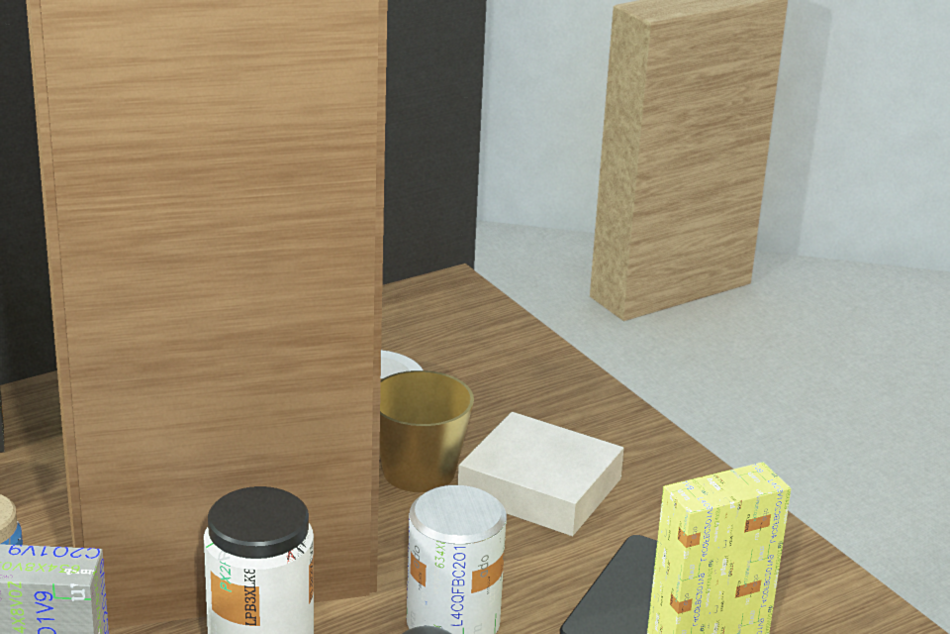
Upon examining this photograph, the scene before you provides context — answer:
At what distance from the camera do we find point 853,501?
323.3 centimetres

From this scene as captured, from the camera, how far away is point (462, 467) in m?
1.569

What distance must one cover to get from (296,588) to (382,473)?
1.040 ft

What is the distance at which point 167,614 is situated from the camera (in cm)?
142.1

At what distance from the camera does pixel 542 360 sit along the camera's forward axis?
1798 mm

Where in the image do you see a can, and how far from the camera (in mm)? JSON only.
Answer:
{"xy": [455, 561], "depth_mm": 1359}

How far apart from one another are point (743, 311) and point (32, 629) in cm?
277.4

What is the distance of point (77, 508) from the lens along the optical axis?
135.6 centimetres

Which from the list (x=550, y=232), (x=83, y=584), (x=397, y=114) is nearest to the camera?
(x=83, y=584)

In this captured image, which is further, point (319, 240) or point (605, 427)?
point (605, 427)

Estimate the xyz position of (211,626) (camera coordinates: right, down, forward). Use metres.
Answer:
(-0.194, 0.227, 1.332)

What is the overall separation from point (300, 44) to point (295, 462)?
336 millimetres

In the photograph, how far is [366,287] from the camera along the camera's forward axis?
1.322 m

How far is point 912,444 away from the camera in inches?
134.07

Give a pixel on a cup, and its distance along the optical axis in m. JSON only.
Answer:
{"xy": [423, 445], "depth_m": 1.555}

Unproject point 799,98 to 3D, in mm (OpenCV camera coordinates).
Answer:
(696, -468, 3892)

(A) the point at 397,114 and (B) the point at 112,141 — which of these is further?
(A) the point at 397,114

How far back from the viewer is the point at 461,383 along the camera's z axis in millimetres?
1603

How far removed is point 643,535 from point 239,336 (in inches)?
16.85
